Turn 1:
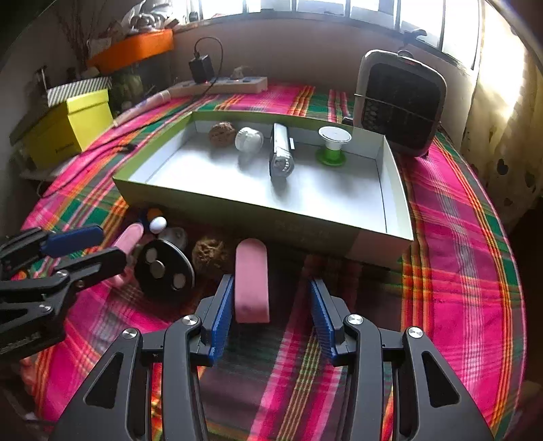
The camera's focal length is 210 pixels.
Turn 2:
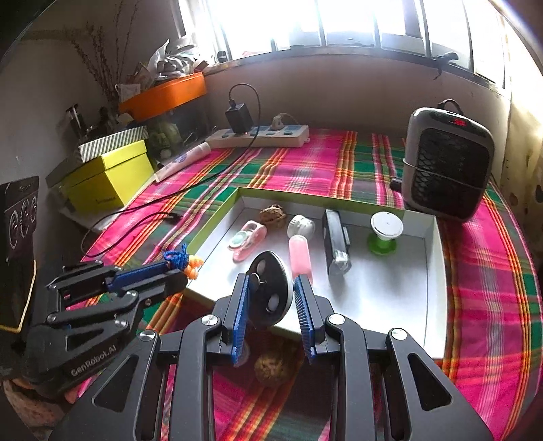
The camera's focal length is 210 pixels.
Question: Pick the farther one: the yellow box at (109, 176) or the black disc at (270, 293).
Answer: yellow box

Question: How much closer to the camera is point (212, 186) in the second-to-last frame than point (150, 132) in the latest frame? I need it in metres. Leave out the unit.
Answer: 0.314

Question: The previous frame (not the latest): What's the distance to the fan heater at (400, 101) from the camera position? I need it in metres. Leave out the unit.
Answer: 0.179

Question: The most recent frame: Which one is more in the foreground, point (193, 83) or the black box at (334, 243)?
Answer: black box at (334, 243)

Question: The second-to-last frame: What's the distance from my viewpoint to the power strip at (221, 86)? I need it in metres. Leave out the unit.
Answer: 0.377

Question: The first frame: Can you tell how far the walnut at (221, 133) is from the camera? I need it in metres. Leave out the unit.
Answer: 0.212

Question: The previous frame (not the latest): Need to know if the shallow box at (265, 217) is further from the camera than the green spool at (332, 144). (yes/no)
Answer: no

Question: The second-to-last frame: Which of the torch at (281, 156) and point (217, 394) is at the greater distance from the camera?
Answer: torch at (281, 156)

